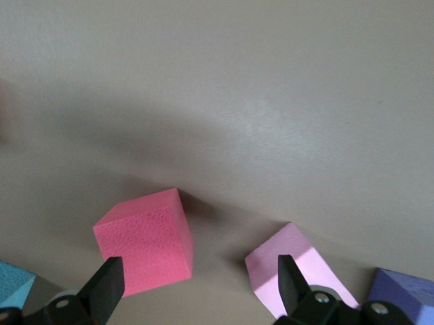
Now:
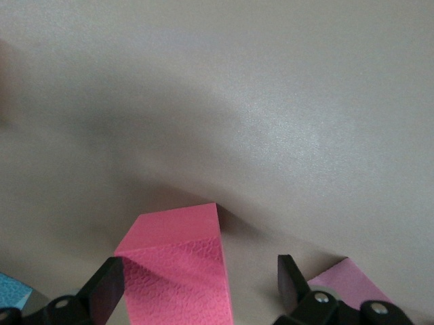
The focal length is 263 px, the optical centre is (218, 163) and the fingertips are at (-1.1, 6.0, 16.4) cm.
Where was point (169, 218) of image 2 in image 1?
[138, 202]
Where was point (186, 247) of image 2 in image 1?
[146, 216]
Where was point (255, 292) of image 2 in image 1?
[217, 257]
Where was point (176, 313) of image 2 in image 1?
[145, 269]
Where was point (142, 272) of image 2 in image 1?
[115, 239]
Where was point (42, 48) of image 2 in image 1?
[27, 80]
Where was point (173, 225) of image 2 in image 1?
[140, 206]
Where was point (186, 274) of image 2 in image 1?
[149, 238]
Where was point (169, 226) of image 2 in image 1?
[137, 207]
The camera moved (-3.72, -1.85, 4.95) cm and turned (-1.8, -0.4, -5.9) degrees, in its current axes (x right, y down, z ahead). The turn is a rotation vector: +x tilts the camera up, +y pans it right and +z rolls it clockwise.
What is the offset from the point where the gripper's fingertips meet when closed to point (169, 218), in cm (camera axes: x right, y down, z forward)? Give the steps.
Same point in image 1: (138, 202)
Lens distortion: small
With the camera's turn undone = (138, 202) rotated by (1.8, 0.4, 5.9) degrees = (137, 185)
Shift in y = 185 − 218 = -33 px
Pixels from centre = 185 − 163 = 22 px
Depth = (focal length × move down − pixels from centre × move ahead) / shift = (263 × (-1.85) − 22 × 4.95) / (-33) = (-486.55 − 108.9) / (-33) = -595.45 / (-33) = 18.0 cm
Right of the camera = (x − centre x) × depth / focal length = (169 − 218) × 18.0 / 263 = -3.4 cm
Down from the camera = (y − centre y) × depth / focal length = (218 − 163) × 18.0 / 263 = 3.8 cm
From the fingertips = (right, down, depth) − fingertips = (-3.4, 3.8, 18.0) − (-1.1, 6.0, 16.4) = (-2.3, -2.2, 1.6) cm
If I closed now, would that point be between the fingertips? no
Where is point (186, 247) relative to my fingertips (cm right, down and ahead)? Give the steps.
Same point in image 1: (146, 216)
Lens distortion: small
With the camera's turn undone = (146, 216) rotated by (1.8, 0.4, 5.9) degrees = (144, 200)
Shift in y = 200 − 247 = -47 px
Pixels from centre = 200 − 163 = 37 px
Depth = (focal length × move down − pixels from centre × move ahead) / shift = (263 × (-1.85) − 37 × 4.95) / (-47) = (-486.55 − 183.15) / (-47) = -669.7 / (-47) = 14.2 cm
Right of the camera = (x − centre x) × depth / focal length = (186 − 218) × 14.2 / 263 = -1.7 cm
Down from the camera = (y − centre y) × depth / focal length = (247 − 163) × 14.2 / 263 = 4.5 cm
From the fingertips = (right, down, depth) − fingertips = (-1.7, 4.5, 14.2) − (-1.1, 6.0, 16.4) = (-0.6, -1.5, -2.2) cm
If I closed now, would that point be between the fingertips? maybe
